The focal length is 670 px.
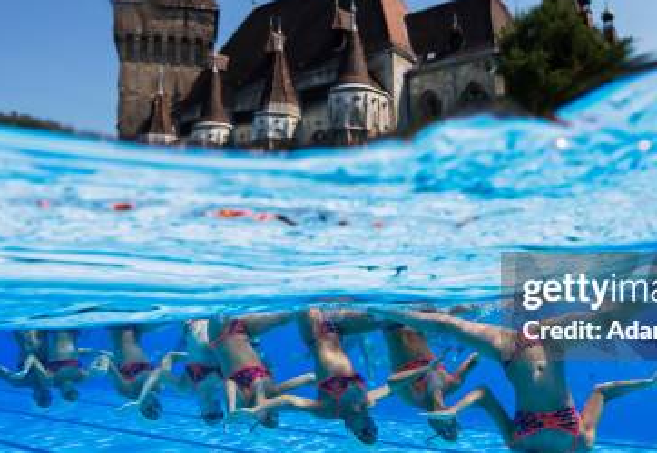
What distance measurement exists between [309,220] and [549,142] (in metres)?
3.40

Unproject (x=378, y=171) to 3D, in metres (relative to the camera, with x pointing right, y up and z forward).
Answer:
(0.51, 0.57, 6.82)

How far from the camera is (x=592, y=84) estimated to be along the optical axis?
15.9ft

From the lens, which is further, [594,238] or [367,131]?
[367,131]

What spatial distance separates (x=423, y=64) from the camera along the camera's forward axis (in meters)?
39.4

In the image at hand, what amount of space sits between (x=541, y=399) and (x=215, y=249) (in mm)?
4843

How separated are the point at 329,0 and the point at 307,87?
30.5 feet

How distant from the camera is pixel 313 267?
35.5 feet

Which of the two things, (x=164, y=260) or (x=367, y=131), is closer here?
(x=164, y=260)

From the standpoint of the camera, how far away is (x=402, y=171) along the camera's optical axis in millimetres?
6753

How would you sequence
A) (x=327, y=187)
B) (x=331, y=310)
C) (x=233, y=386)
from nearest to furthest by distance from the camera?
(x=327, y=187) < (x=233, y=386) < (x=331, y=310)

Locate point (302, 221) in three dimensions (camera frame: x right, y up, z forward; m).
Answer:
(-0.31, 0.06, 8.40)

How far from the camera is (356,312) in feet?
53.1

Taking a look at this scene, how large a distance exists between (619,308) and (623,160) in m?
7.97

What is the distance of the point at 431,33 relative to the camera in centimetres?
4153

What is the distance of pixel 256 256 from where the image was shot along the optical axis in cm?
1002

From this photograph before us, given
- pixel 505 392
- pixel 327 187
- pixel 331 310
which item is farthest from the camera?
pixel 505 392

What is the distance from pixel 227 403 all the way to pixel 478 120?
731 cm

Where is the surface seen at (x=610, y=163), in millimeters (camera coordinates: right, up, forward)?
(2685, 591, 6149)

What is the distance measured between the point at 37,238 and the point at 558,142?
661 cm

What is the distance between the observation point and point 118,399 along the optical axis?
28.0 meters

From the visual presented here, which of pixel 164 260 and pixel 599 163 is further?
pixel 164 260

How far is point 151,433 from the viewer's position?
18.1 meters
